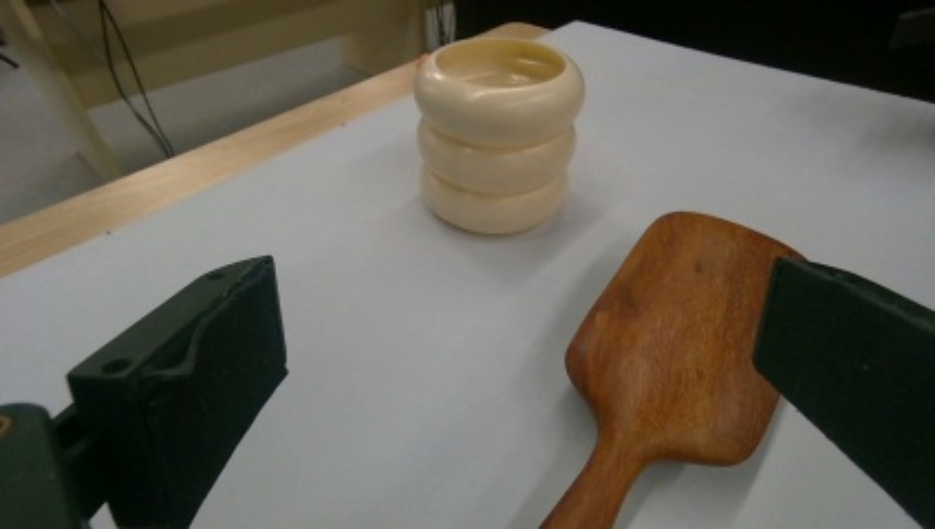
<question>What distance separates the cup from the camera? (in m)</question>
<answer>around 0.265 m</answer>
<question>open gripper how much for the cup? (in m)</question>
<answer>around 0.097 m</answer>
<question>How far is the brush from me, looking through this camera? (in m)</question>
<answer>around 0.207 m</answer>
